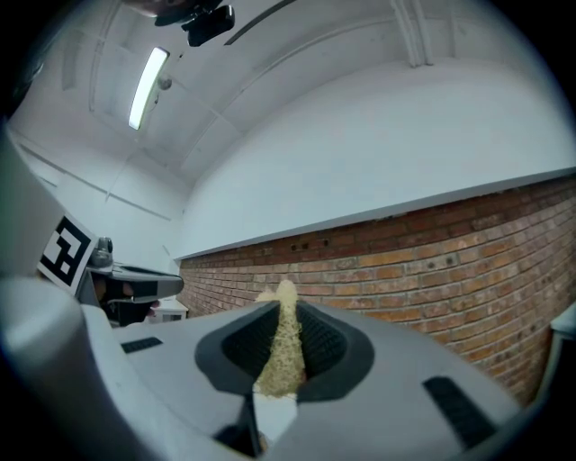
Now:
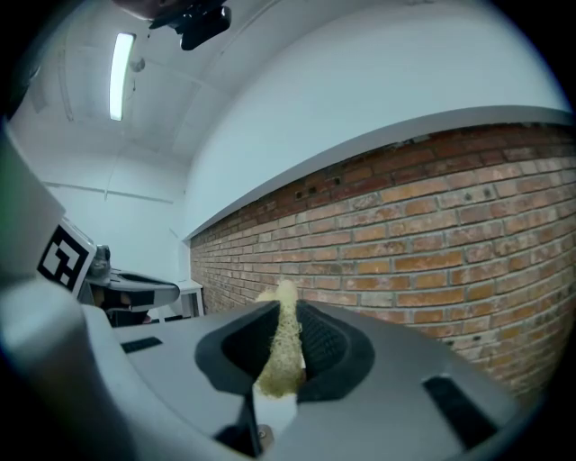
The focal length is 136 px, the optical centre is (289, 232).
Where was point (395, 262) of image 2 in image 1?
[365, 314]
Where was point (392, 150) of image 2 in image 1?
[373, 223]
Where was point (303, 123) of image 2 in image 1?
[304, 191]
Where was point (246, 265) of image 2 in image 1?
[238, 299]
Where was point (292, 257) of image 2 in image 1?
hidden
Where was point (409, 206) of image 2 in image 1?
[379, 271]
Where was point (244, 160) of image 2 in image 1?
[249, 207]
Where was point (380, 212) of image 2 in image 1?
[356, 274]
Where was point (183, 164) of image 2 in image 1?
[186, 184]
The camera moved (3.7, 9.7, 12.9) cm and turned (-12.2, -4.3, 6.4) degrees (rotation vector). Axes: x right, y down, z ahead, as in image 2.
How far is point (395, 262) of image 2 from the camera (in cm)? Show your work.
Match in image 1: (365, 314)
Lens distortion: too large to triangulate
Depth by eye ≈ 36.6 cm
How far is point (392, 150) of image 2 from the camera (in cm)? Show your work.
Match in image 1: (373, 223)
Lens distortion: too large to triangulate
Depth by eye ≈ 38.1 cm
